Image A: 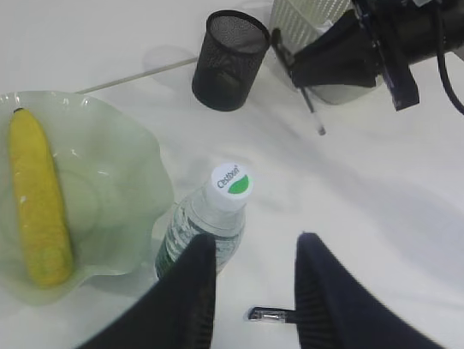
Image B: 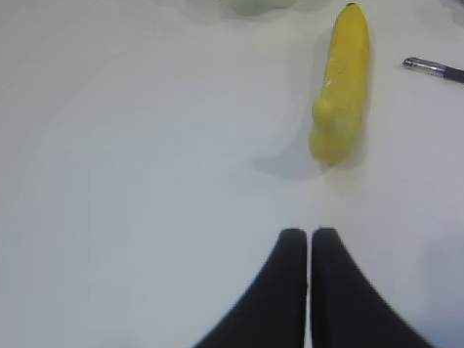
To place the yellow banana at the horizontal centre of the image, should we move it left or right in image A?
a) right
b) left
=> a
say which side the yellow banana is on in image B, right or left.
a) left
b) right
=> b
